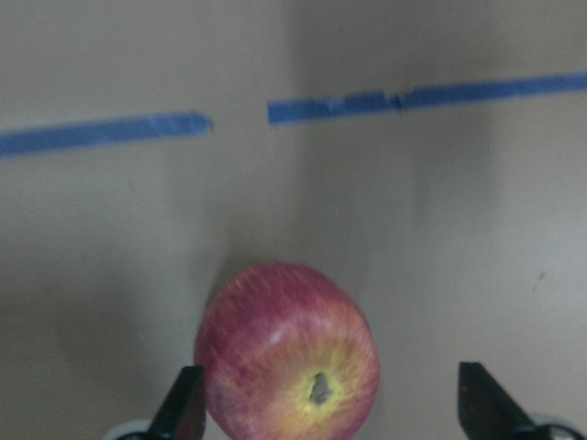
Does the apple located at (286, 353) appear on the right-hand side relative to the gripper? No
